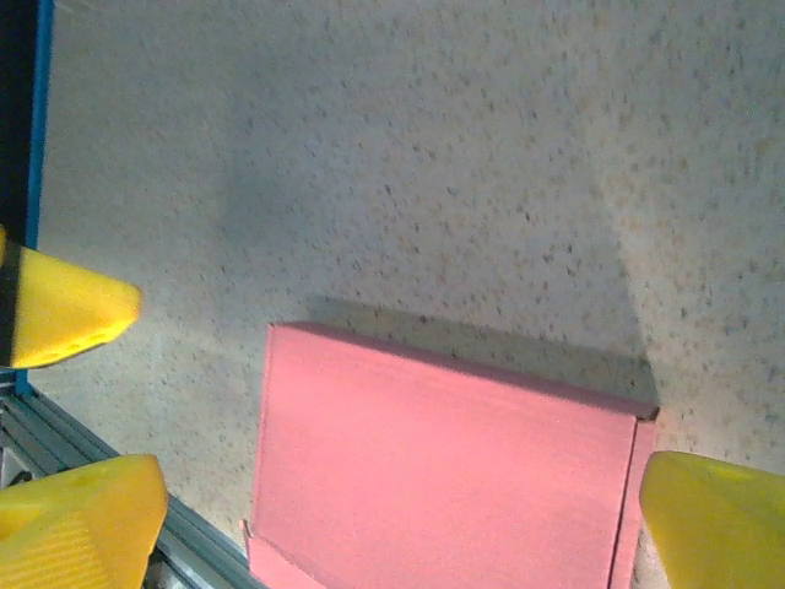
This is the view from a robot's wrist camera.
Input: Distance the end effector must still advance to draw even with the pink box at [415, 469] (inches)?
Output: About 3.6 inches
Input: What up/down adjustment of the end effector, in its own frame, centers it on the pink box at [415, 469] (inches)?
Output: 3.6 inches down
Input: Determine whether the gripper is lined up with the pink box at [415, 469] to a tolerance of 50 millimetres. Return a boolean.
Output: False
